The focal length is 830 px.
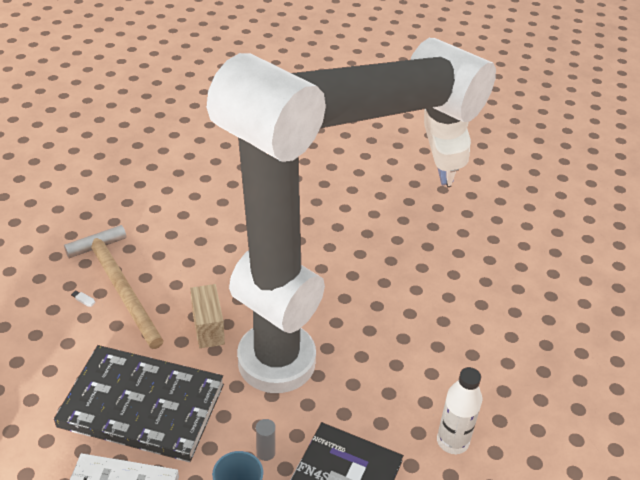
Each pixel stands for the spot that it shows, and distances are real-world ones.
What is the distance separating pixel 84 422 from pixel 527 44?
4.884 feet

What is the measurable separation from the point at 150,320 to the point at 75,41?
98.0 cm

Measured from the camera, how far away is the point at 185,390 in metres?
1.278

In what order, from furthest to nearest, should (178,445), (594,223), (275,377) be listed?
(594,223), (275,377), (178,445)

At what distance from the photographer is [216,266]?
4.950 feet

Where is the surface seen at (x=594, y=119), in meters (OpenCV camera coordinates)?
(0.632, -0.278, 1.900)

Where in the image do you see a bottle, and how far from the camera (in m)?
(460, 412), 1.170 m

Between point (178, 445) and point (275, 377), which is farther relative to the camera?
point (275, 377)

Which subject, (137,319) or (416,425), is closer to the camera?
(416,425)

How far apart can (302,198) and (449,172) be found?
0.339 m

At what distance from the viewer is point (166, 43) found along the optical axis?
2.068 m

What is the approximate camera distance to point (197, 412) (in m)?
1.250

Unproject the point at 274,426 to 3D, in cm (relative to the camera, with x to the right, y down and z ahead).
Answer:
(-6.5, 26.8, 118.7)

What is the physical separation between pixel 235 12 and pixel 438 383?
1.272 meters

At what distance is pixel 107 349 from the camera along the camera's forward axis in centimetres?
133.0

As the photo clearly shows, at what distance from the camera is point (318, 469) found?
1.196 metres

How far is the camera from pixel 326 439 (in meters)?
1.233

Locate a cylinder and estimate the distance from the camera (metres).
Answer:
(265, 439), 1.182 metres

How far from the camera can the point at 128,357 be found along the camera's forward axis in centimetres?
132.0
